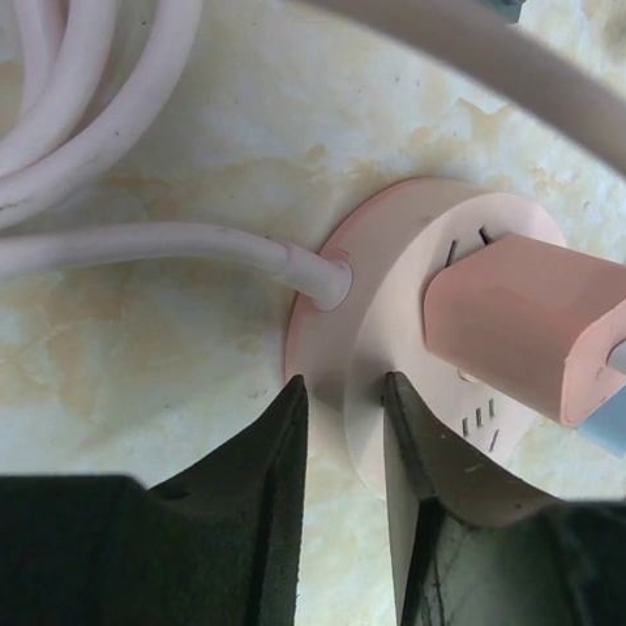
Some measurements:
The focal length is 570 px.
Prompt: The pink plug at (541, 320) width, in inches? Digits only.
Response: 1.8

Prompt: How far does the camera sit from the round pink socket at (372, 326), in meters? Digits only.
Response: 0.138

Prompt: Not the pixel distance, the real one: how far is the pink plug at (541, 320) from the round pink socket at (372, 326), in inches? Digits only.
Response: 1.6

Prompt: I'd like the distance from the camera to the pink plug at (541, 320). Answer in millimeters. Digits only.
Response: 120

